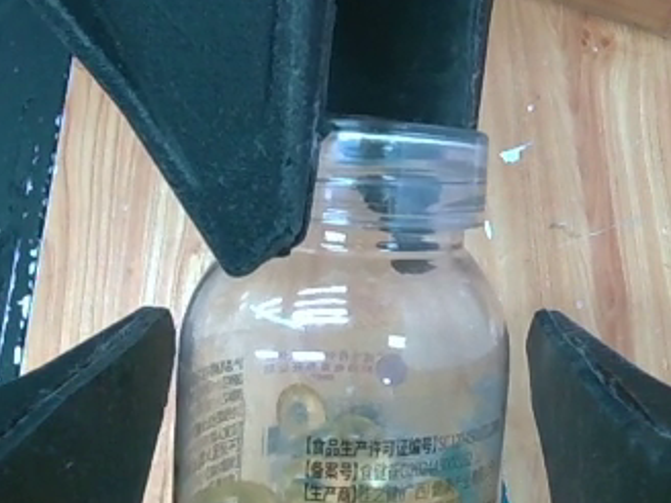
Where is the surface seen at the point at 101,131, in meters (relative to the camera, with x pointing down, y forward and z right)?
(-0.060, 0.403, -0.116)

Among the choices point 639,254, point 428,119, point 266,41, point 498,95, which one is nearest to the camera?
point 266,41

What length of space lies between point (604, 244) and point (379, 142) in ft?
0.953

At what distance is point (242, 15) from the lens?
0.096 m

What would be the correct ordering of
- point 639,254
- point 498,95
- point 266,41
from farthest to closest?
point 498,95 > point 639,254 > point 266,41

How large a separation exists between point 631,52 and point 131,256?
0.272 m

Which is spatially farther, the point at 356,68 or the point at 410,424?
the point at 356,68

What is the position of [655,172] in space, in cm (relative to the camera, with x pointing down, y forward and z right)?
(-3.8, 37.8, 15.6)

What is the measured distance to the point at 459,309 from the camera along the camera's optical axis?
0.355 ft

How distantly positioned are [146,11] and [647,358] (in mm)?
303

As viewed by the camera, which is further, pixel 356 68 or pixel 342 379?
pixel 356 68

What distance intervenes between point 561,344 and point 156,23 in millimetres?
76

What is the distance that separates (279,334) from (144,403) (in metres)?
0.043

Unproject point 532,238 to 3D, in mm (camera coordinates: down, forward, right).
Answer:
(-6, 370, 93)

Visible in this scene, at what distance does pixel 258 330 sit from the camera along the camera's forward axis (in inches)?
4.15

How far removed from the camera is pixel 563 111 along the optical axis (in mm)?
393

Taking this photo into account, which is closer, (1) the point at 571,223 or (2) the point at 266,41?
(2) the point at 266,41

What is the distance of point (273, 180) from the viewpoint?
0.098 m

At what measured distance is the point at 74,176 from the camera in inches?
15.54

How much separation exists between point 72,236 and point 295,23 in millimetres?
314

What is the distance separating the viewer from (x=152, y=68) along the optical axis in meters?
0.105

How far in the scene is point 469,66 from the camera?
0.132 m

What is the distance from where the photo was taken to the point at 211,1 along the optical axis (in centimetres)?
9.8
